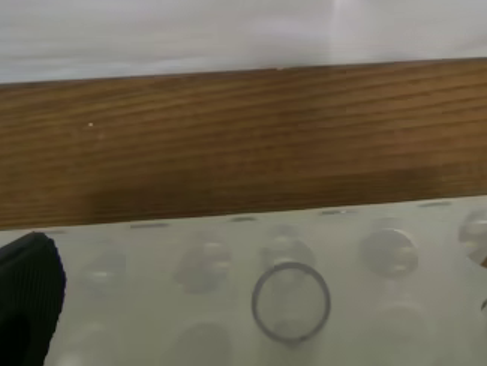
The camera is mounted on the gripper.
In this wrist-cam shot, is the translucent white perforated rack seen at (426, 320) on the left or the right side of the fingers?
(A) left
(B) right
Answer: (B) right
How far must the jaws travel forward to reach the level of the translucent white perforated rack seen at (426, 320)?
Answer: 0.8 inches.
